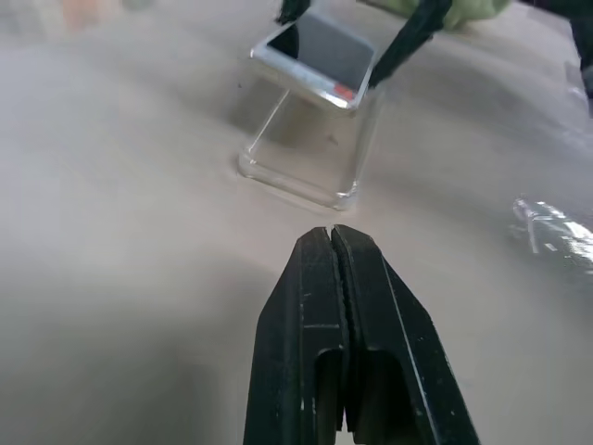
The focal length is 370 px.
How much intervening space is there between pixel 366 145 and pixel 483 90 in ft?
0.520

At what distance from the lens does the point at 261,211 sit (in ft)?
0.520

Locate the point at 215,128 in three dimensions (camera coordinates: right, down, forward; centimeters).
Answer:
(-4.2, -4.9, 18.7)

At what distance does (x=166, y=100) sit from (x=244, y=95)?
44 mm

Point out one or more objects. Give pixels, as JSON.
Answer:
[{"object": "clear plastic phone case", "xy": [306, 148]}]

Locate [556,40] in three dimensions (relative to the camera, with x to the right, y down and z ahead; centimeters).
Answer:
(32.2, -22.9, 45.0)

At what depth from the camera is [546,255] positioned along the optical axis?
179 millimetres

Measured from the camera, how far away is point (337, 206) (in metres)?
0.171

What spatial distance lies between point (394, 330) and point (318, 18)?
8.17 inches

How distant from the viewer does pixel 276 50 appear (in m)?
0.171

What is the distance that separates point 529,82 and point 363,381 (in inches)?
14.75

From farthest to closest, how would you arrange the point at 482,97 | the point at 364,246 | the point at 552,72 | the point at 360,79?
the point at 552,72 → the point at 482,97 → the point at 360,79 → the point at 364,246

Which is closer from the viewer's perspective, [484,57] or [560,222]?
[560,222]

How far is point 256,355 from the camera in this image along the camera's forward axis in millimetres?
61

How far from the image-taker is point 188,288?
0.124 m

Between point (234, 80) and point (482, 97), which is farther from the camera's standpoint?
point (482, 97)

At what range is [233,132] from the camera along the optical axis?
0.621 feet

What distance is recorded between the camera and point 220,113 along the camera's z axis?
0.196m
